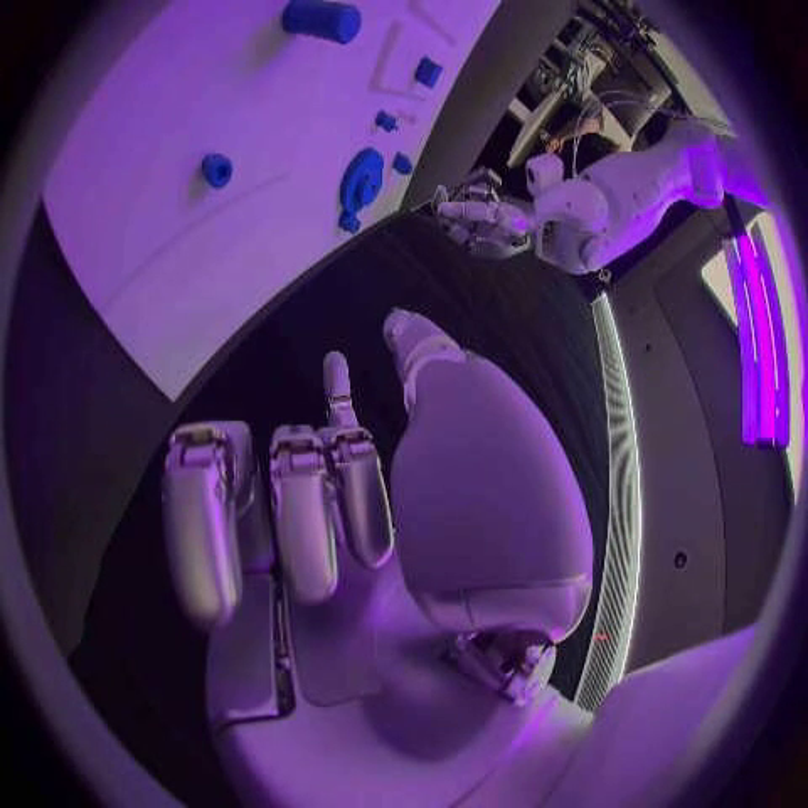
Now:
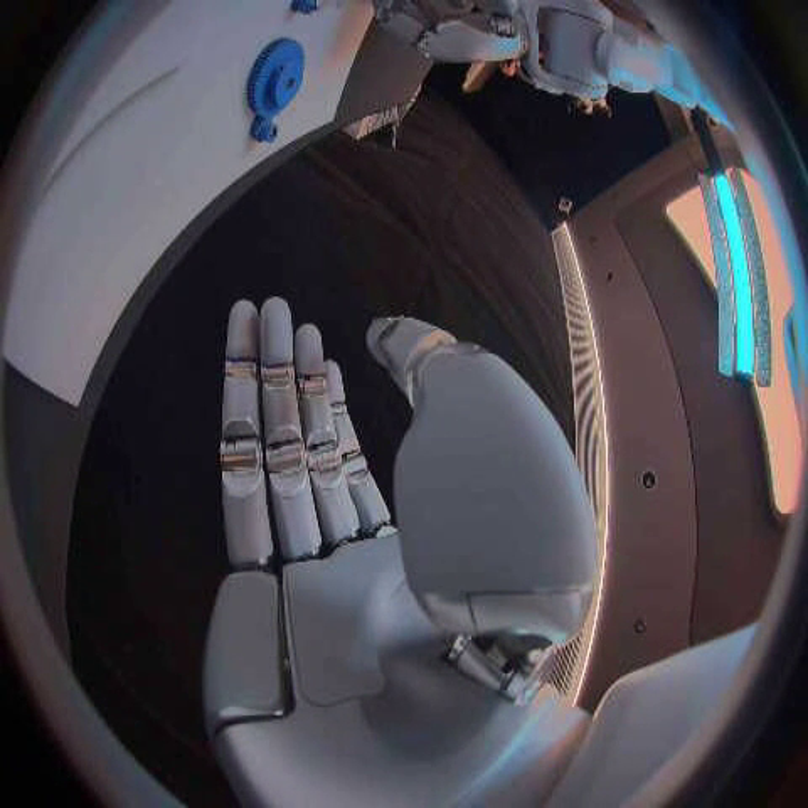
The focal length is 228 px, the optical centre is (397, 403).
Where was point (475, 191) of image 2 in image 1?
[519, 264]
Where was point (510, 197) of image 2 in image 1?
[552, 269]
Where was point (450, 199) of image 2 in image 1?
[495, 273]
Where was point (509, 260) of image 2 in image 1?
[550, 333]
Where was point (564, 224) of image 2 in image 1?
[604, 294]
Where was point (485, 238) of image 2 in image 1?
[528, 311]
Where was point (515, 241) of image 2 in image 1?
[557, 314]
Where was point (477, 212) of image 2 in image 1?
[520, 286]
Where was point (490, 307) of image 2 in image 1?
[530, 380]
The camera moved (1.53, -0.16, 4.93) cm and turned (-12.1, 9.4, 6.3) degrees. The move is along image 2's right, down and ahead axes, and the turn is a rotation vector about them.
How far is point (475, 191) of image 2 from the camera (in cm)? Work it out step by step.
In image 1: (519, 264)
Lens distortion: too large to triangulate
Estimated depth ≈ 114.4 cm
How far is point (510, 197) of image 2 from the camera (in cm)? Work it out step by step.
In image 1: (552, 269)
Lens distortion: too large to triangulate
Estimated depth ≈ 143.7 cm
